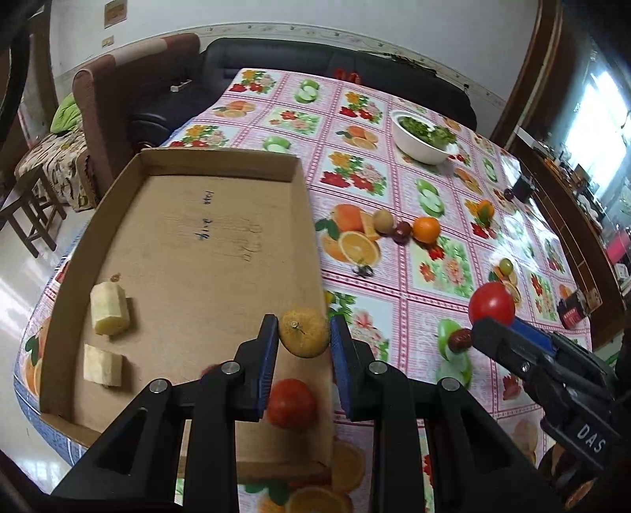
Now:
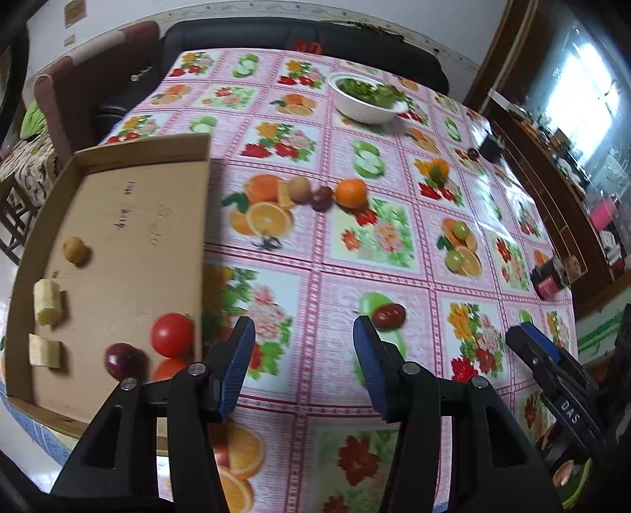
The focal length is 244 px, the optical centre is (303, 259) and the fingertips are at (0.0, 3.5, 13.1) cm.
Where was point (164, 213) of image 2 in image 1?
[254, 230]
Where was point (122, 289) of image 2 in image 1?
[210, 304]
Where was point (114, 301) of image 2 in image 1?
[200, 316]
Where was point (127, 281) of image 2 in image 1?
[217, 296]
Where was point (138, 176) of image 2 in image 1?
[215, 186]
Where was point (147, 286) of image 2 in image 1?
[243, 303]
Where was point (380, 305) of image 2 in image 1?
[453, 331]
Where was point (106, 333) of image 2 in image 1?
[188, 350]
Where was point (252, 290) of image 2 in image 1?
[353, 314]
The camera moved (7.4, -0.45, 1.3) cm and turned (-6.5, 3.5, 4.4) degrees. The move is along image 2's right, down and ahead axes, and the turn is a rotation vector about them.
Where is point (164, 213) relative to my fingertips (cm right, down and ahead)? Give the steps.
In image 1: (254, 230)
Lens distortion: too large to triangulate
Depth by eye ≈ 21.1 cm
Right of the camera ≈ -13.8 cm
Down from the camera ≈ -4.5 cm
From the fingertips = (right, down, depth) - fingertips = (-13.8, -4.5, 21.1) - (0.0, 3.5, 13.1) = (-13.8, -8.0, 8.0) cm
Is that point where the fingertips would close? no
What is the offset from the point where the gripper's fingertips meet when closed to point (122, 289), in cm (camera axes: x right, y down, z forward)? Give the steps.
In image 1: (210, 304)
Lens distortion: too large to triangulate
Depth by eye ≈ 16.4 cm
Right of the camera ≈ -15.5 cm
Down from the camera ≈ 2.6 cm
From the fingertips = (right, down, depth) - fingertips = (-15.5, 2.6, 16.4) - (0.0, 3.5, 13.1) = (-15.5, -0.9, 3.3) cm
Is that point where the fingertips would close? no
